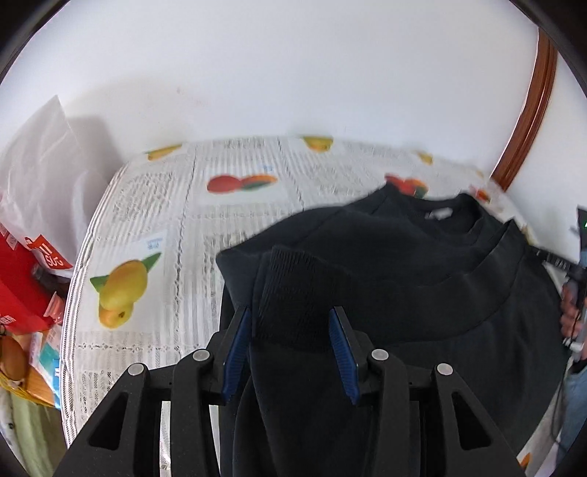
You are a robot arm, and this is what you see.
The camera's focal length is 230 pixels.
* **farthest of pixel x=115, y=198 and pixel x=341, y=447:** pixel x=115, y=198
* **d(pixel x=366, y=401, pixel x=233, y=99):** 36.0 cm
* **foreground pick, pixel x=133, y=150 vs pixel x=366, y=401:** pixel x=366, y=401
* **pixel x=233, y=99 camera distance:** 26.6 cm
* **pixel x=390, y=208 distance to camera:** 22.3 cm
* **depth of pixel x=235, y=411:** 11.1 cm
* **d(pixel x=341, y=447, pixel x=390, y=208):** 22.2 cm
